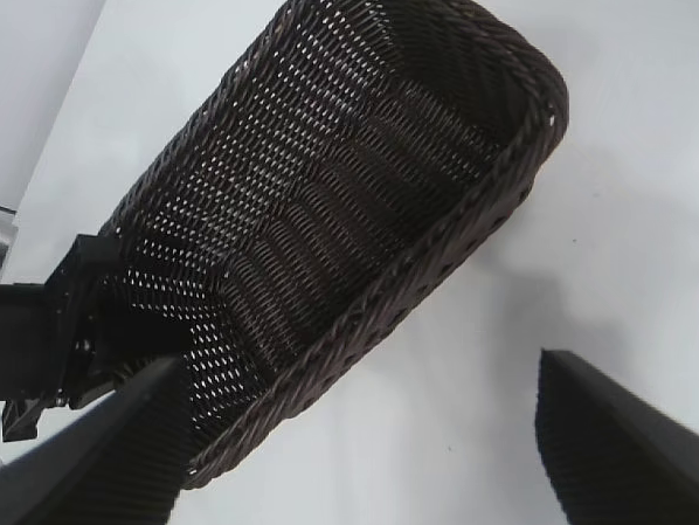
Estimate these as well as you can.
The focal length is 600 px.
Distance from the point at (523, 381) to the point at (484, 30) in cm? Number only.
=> 18.0
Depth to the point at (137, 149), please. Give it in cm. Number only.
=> 57.6
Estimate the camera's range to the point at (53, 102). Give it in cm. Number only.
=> 71.4
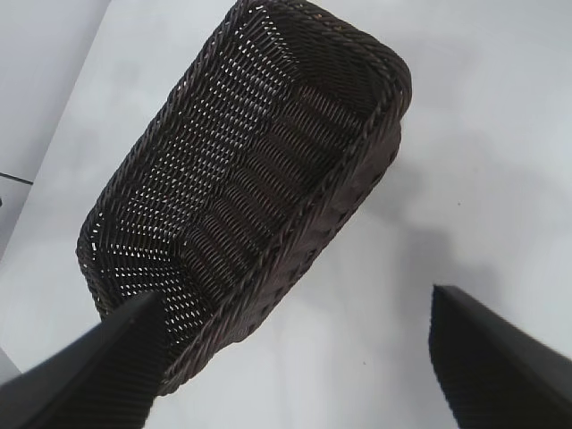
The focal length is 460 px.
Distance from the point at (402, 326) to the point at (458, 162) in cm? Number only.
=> 12.6
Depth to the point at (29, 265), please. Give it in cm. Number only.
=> 59.6
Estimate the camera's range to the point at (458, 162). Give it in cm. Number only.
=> 33.8
